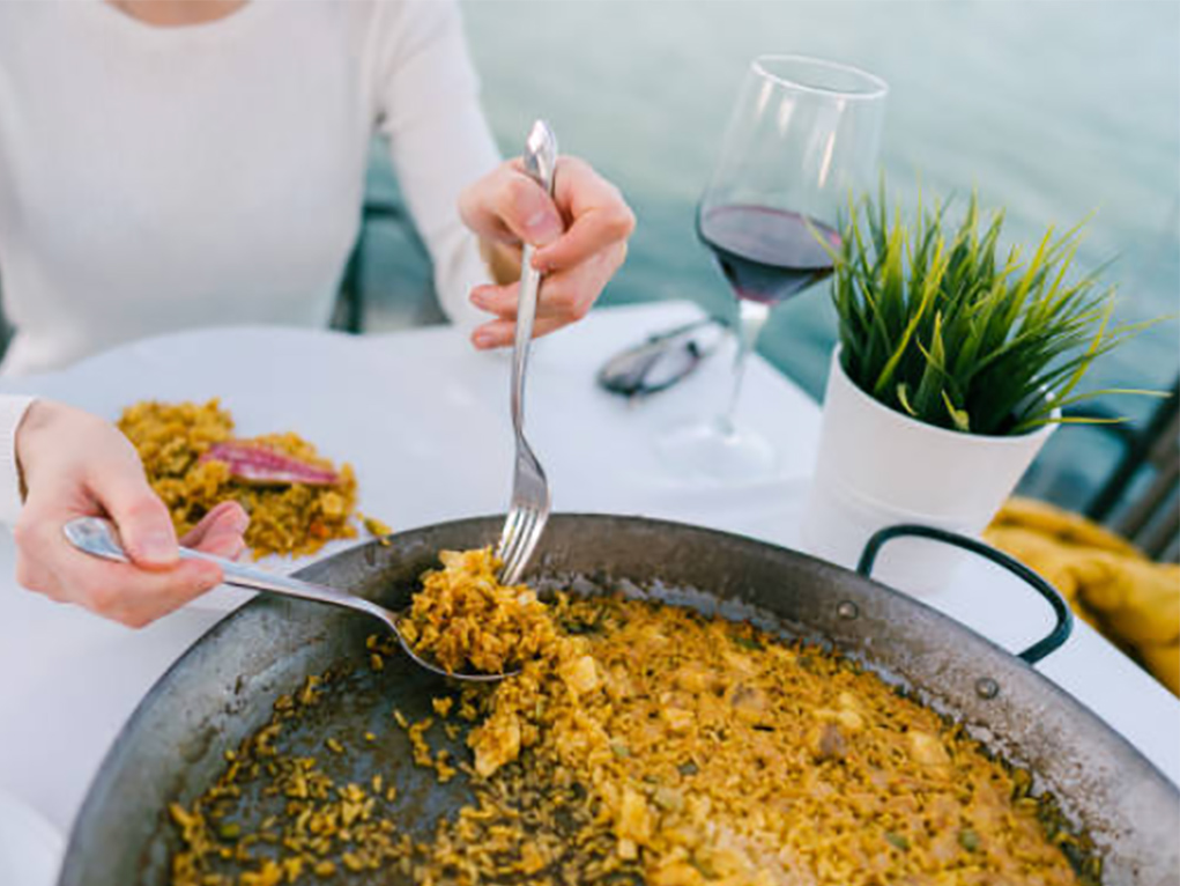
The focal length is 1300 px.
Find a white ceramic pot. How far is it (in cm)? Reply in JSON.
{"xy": [903, 485], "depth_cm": 61.3}
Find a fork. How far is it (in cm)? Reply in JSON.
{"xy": [526, 460], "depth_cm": 58.9}
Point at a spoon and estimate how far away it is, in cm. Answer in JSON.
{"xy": [253, 578], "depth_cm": 49.6}
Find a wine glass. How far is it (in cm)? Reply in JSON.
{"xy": [773, 222], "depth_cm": 68.2}
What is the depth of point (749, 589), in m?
0.585
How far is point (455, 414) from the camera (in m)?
0.711
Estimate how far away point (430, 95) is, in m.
0.868
